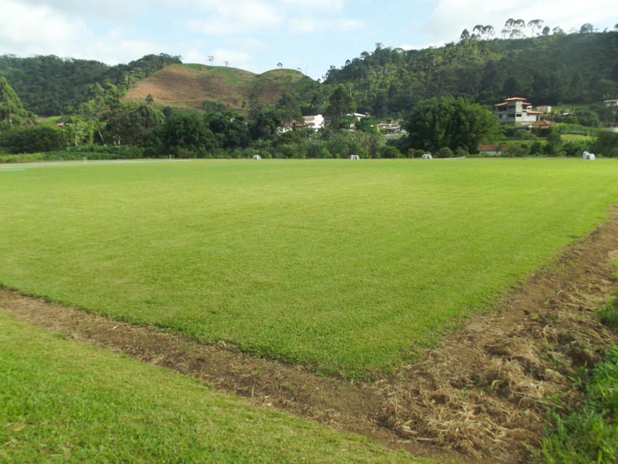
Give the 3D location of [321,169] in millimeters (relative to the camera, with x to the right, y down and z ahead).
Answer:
(857, -4310, 27479)

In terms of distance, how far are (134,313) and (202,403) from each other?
78.0 inches

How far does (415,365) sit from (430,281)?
6.58 ft

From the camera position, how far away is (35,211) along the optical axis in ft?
35.7

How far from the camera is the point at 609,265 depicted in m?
6.02

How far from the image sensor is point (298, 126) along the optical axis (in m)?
76.7

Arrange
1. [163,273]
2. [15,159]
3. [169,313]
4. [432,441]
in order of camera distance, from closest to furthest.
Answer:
[432,441] → [169,313] → [163,273] → [15,159]

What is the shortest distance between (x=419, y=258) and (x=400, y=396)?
3386 millimetres

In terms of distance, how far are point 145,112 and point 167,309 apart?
69.6 metres

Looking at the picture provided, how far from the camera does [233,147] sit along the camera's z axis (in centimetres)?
6420

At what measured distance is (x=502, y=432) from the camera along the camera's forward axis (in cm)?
255

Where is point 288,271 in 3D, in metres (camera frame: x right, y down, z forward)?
(-0.28, 0.56, 5.56)

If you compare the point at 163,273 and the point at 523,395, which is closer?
the point at 523,395

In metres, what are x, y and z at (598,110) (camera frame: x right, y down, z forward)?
(51.20, -21.41, 70.05)

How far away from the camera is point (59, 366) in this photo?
309cm

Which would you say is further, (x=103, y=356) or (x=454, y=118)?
(x=454, y=118)

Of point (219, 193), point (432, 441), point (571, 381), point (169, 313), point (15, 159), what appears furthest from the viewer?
point (15, 159)

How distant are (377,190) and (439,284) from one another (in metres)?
9.85

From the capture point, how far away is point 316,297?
4.67m

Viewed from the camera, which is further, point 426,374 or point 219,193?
point 219,193

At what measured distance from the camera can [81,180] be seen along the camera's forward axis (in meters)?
20.5

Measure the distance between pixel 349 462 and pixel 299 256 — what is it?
419 cm

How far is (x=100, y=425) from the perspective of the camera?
2.38 m
